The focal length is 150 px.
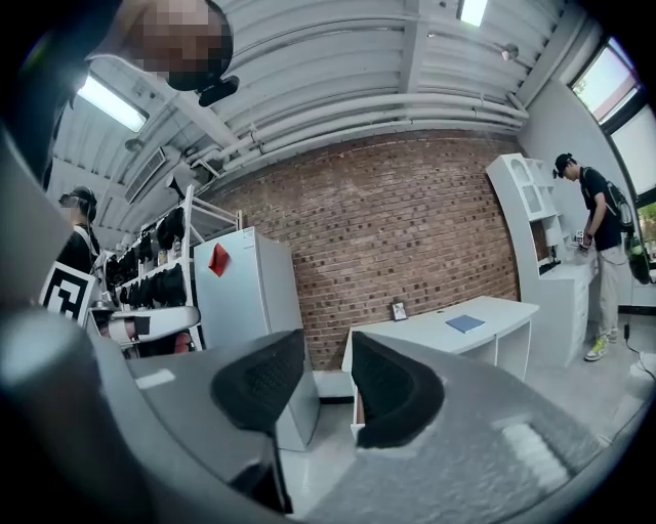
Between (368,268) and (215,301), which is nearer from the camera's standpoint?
(215,301)

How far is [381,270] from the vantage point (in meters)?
1.176

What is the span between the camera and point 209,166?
48.32 inches

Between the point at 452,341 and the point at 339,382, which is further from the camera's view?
the point at 339,382

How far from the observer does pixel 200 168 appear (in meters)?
1.293

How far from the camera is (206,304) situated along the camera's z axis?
2.472 ft

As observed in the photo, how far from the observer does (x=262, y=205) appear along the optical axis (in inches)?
56.12

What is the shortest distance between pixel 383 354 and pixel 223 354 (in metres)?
0.084

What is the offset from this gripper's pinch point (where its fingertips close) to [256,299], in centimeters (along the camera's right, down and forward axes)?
(-33.9, 16.3, 59.7)

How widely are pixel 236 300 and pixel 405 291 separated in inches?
45.36

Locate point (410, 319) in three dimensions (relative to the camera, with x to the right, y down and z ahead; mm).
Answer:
(611, 481, 1027)

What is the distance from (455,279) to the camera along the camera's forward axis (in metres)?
1.058

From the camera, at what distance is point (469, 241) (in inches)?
41.83

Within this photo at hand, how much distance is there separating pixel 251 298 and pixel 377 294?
0.893 meters

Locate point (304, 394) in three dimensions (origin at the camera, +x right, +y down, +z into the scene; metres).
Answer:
(-0.161, 0.979, 0.869)

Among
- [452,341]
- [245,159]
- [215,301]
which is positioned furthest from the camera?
[245,159]

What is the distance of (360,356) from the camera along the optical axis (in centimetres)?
9.7

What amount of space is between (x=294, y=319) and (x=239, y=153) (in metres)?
1.561

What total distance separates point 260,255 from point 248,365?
0.790 metres

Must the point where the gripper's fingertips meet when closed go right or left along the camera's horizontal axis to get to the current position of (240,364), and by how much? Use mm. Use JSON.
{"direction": "left", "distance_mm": 34}

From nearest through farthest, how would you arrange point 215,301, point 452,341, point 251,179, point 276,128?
point 452,341, point 215,301, point 276,128, point 251,179

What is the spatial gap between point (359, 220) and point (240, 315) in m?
1.071

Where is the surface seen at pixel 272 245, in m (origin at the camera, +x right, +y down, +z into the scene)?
(-0.346, -0.062, 0.933)

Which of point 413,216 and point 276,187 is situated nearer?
point 413,216

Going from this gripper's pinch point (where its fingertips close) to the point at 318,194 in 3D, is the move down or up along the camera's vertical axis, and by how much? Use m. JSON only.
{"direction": "up", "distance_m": 0.591}

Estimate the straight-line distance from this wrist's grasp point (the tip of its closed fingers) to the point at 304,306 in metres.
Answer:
1.216

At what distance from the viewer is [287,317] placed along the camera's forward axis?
0.940 m
